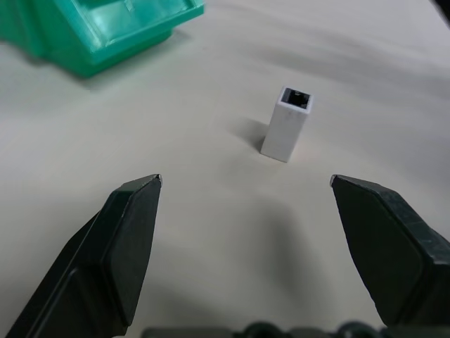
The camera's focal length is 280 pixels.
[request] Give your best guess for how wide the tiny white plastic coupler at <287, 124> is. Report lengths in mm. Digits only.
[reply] 16
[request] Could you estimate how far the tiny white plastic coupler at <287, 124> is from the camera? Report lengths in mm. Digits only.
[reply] 139
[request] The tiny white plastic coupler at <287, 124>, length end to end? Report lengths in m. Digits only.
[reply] 0.04
